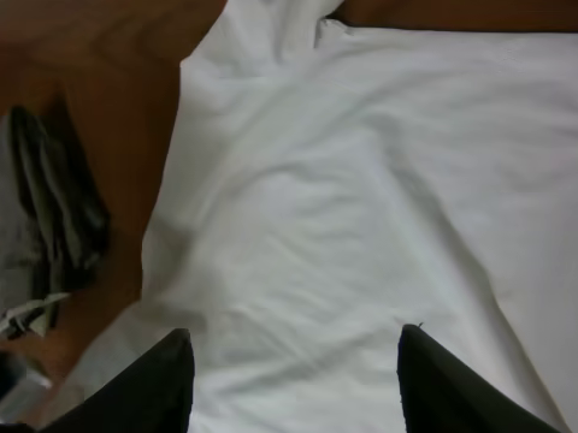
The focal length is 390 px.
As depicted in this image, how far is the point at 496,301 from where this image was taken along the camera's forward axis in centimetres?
29.8

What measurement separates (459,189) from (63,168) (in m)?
0.496

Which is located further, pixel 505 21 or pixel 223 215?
pixel 223 215

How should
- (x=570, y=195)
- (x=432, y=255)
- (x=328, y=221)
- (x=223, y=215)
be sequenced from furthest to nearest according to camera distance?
(x=223, y=215)
(x=328, y=221)
(x=432, y=255)
(x=570, y=195)

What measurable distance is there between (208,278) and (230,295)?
0.034 metres

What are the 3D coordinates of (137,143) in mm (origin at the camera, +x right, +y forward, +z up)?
(-193, 499, 93)

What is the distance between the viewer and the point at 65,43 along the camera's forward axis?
576 millimetres

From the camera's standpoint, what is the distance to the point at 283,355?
0.392 meters

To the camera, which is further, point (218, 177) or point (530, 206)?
point (218, 177)

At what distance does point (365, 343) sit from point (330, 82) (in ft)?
0.798

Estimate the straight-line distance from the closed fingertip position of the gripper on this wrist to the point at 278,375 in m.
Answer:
0.326

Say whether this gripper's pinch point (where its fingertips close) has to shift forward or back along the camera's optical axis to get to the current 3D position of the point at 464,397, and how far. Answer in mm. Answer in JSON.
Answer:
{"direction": "back", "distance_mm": 33}

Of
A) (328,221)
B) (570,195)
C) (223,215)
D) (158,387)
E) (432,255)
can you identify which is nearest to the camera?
(158,387)

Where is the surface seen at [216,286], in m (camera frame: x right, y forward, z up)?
(-0.081, 0.435, -0.078)

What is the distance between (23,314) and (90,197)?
0.628 ft

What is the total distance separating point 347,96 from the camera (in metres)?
0.359

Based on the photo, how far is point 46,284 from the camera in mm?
507

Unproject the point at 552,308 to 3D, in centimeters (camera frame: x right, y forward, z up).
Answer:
(19.2, 28.0, -6.7)

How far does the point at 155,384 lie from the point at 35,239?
545 millimetres

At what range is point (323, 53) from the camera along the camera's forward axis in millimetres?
371

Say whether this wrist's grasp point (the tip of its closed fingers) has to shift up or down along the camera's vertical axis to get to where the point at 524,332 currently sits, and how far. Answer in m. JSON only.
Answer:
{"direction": "down", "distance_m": 0.053}

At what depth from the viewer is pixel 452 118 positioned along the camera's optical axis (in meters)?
0.314

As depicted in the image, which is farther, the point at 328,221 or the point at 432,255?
the point at 328,221

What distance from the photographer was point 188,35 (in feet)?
1.496

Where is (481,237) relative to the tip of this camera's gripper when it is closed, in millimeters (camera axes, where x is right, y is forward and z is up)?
(150, 209, 18)

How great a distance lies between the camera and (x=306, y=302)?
1.246 feet

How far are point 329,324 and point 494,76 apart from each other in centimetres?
25.2
